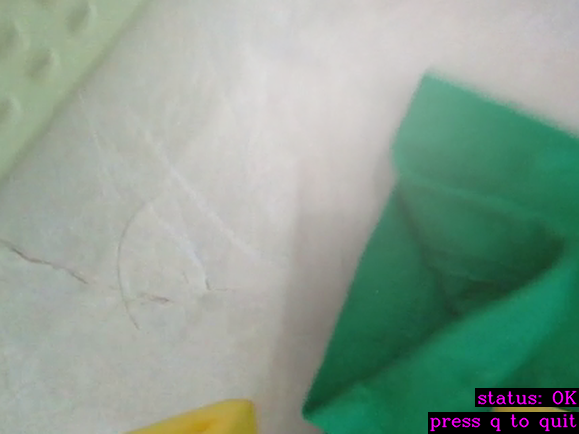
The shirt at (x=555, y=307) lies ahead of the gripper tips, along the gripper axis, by 6cm.
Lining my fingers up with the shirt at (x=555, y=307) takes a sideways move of 5cm to the right.
